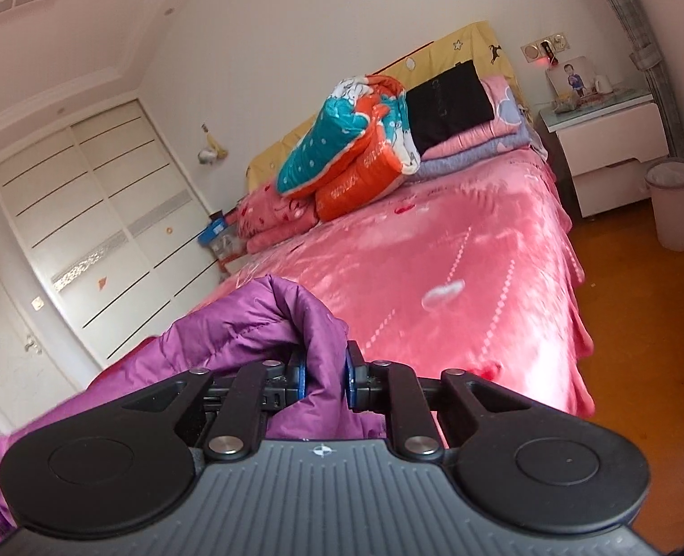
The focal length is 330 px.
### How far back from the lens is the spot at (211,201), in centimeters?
262

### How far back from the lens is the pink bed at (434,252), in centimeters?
70

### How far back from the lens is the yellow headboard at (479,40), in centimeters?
110

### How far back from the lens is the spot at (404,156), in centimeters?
117

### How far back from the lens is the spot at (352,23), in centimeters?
136

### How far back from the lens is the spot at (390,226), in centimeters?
101

